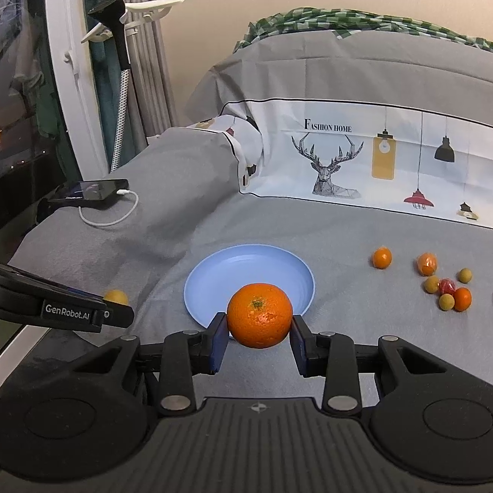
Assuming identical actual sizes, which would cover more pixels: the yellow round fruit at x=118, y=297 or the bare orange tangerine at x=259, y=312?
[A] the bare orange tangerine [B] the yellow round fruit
[A] the bare orange tangerine
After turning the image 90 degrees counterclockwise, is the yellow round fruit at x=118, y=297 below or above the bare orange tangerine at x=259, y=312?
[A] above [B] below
[B] below
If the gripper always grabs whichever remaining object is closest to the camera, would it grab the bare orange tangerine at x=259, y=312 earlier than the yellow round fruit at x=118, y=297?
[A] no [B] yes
[B] yes
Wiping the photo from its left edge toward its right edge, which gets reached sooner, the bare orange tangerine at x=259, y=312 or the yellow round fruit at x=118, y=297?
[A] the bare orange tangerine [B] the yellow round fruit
[B] the yellow round fruit
